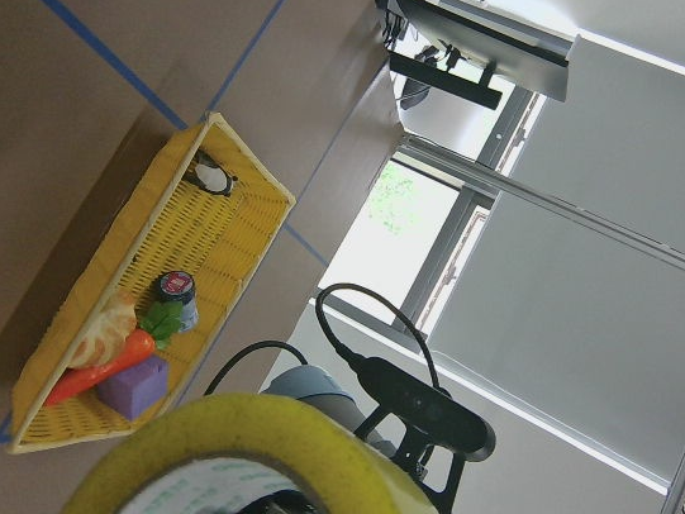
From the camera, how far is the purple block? Approximately 71.6 cm.
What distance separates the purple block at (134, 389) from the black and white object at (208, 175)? Approximately 27.6 cm.
